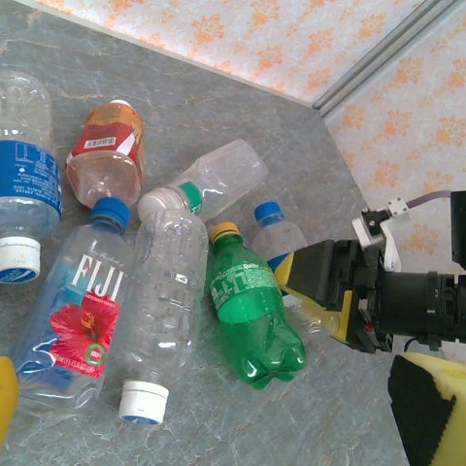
The vertical direction in the picture that takes the orange bottle at <108, 150> to the Fiji bottle at <79, 311> is down.
Decreasing the gripper's distance from the green Sprite bottle at <253, 311> requires a lateral move to the right.
To line up with the gripper, the orange bottle at <108, 150> should be shifted sideways, as seen in the image, to the right.
To line up with the gripper, the Fiji bottle at <79, 311> should be shifted sideways, as seen in the image, to the right.
The orange bottle at <108, 150> is the target; the vertical direction the green Sprite bottle at <253, 311> needs to travel in the image is up.
